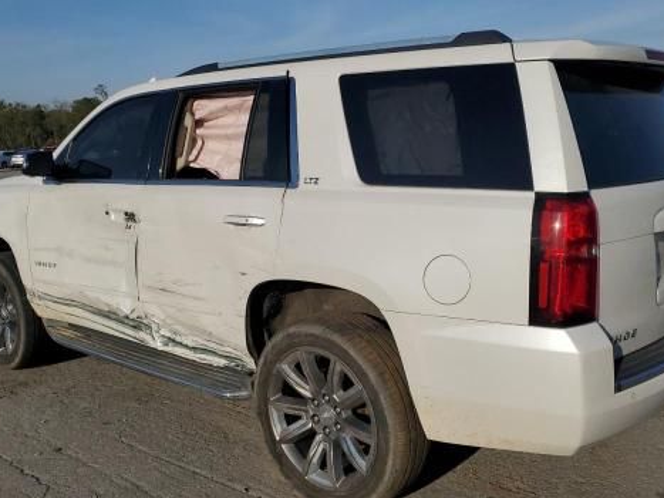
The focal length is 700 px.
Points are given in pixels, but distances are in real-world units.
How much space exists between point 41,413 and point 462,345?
9.17 feet

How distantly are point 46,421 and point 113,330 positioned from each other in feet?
2.11

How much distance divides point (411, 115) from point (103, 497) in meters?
2.18

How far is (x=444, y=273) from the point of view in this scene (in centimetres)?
259

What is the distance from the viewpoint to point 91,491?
3198mm

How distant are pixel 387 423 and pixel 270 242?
37.1 inches

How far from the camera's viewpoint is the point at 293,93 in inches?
128

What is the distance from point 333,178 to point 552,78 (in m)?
0.97

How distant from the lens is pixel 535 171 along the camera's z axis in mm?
2491

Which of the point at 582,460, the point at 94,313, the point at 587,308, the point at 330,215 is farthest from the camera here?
the point at 94,313

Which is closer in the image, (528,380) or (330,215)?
(528,380)

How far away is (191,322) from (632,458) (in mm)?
2300

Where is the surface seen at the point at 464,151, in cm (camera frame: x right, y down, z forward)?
(51, -37, 269)

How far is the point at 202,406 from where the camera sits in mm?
4243

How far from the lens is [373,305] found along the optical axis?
9.76 ft

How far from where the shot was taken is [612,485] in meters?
3.22

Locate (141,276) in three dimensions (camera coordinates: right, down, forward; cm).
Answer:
(-103, 15, 375)

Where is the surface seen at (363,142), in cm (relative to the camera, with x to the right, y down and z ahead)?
(13, -45, 299)

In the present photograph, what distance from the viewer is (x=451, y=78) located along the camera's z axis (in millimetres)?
2762

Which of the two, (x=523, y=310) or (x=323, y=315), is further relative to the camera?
(x=323, y=315)

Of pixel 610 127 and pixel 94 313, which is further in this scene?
pixel 94 313

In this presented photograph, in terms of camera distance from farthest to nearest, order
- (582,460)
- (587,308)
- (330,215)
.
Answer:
(582,460), (330,215), (587,308)

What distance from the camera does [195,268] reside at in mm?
3464
